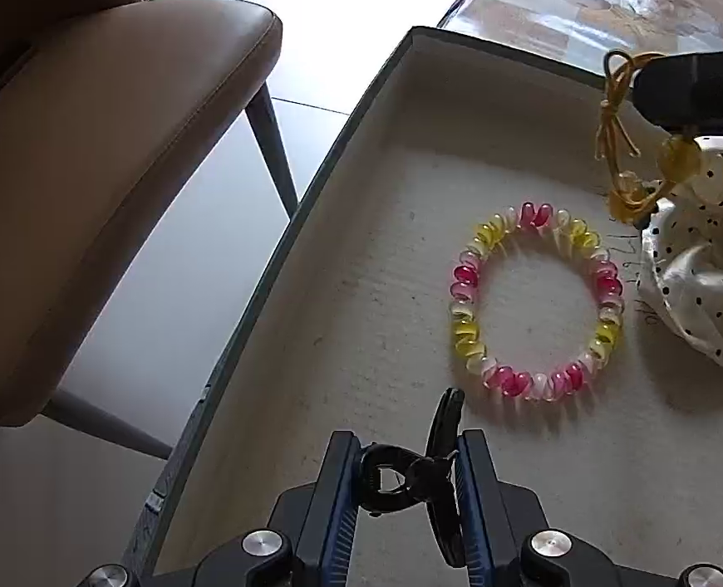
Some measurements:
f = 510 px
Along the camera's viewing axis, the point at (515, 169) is 0.198 metres out.
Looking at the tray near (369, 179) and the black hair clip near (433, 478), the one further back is the tray.
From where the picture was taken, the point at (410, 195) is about 0.197 metres away.
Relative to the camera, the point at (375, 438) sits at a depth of 0.158 metres.
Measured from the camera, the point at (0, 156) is 0.408 metres away.
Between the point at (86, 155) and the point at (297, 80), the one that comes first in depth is the point at (86, 155).
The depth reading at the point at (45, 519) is 0.685 metres.
